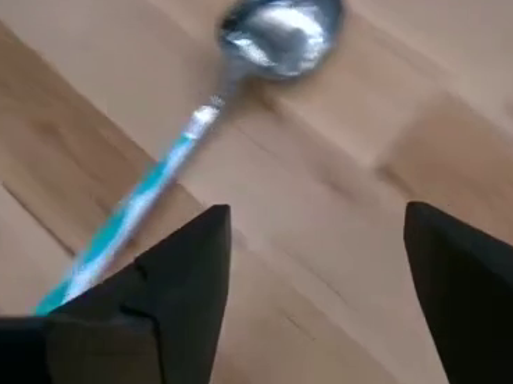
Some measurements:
how far left-right is the spoon relative to the hand
[centimetres] Answer in a sentence. Lining my fingers up with the spoon takes a sideways move of 1.0 cm to the left.
How far do you have to raise or lower the gripper, in its own frame, to point straight at the spoon, in centimetres? Answer in a sentence. In the wrist camera image, the vertical offset of the spoon from the gripper's pointing line is 3.9 cm up.
How far forward is the spoon, measured from the fingertips along where the gripper points, in centimetres? Answer in a sentence. To be level with the spoon, the gripper must still advance 6.9 cm.
